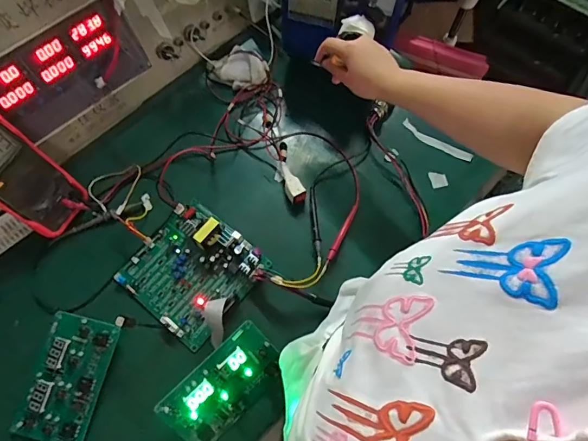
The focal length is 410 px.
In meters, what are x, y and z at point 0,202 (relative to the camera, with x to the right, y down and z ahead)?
(-0.416, -0.025, 0.582)

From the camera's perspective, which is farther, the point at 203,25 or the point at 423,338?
the point at 203,25

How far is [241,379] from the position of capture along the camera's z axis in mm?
570

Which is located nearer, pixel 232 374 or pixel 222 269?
pixel 232 374

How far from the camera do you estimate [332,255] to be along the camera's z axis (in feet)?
2.14

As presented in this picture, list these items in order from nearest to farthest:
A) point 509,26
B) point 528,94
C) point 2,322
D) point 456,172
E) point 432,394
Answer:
1. point 432,394
2. point 528,94
3. point 2,322
4. point 456,172
5. point 509,26

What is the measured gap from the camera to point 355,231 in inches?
26.98

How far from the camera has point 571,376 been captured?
0.19 meters

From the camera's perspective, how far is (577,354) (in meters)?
0.19

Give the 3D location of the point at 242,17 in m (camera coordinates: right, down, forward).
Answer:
(-0.092, -0.361, 0.733)

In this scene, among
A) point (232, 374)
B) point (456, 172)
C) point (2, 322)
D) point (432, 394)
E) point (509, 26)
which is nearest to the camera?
point (432, 394)

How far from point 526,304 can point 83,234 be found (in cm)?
65.2

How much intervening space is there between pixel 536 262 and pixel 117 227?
0.61 m

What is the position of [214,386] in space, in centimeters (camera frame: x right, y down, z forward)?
(-10.8, 22.5, 55.9)

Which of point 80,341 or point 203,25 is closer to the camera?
point 80,341

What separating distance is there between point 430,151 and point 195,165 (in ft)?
1.38

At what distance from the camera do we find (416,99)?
0.52 meters

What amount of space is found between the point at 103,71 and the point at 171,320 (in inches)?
16.06

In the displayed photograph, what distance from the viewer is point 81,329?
1.945 ft

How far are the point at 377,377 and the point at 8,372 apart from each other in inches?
23.30

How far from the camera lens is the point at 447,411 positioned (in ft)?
0.72

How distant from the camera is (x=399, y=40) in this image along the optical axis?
1080 mm

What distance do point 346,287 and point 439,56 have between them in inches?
30.99
